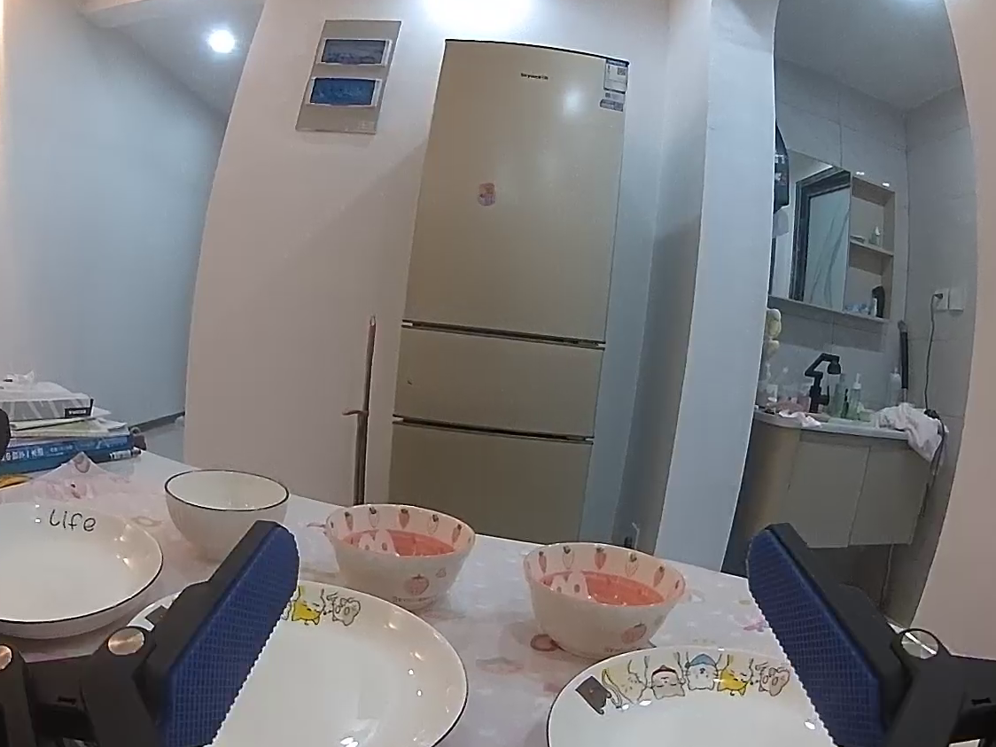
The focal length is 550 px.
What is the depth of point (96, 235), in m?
2.331
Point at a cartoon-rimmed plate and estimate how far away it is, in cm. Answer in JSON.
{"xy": [354, 688], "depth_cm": 27.0}
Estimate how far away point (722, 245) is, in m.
1.449
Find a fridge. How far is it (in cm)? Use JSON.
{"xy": [516, 212], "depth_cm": 134.5}
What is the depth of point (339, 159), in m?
1.787
